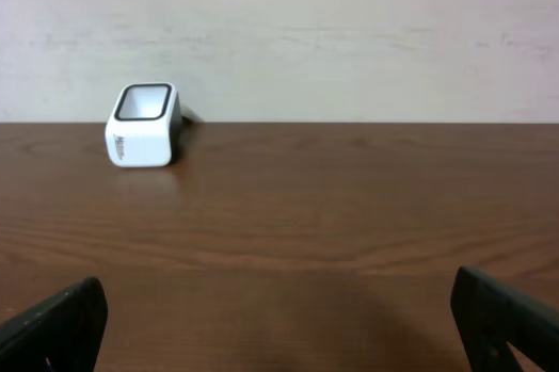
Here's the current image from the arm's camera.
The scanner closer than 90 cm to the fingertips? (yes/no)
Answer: yes
